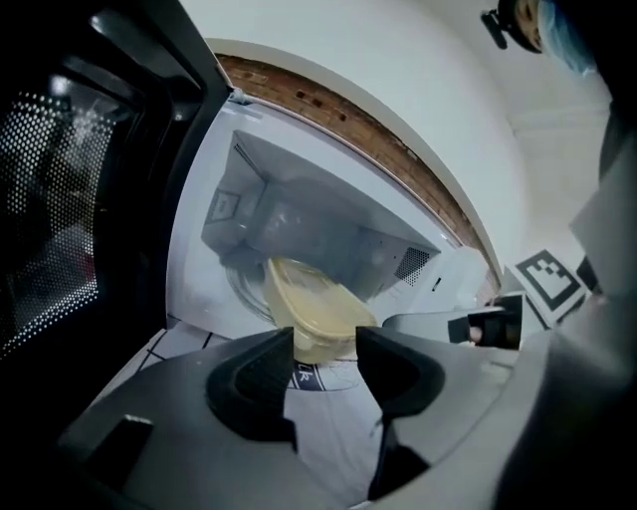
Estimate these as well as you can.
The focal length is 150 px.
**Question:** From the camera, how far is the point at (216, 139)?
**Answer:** It's 3.5 inches away.

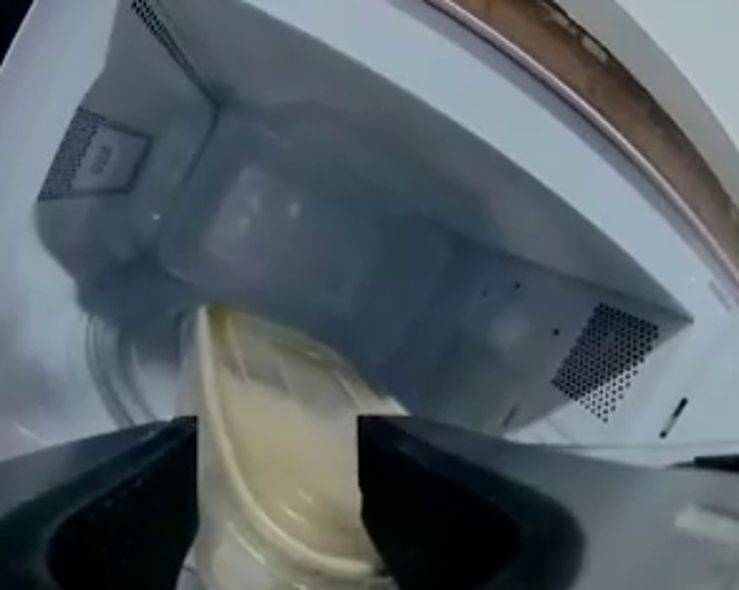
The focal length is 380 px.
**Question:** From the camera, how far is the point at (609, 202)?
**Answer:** It's 5.3 inches away.

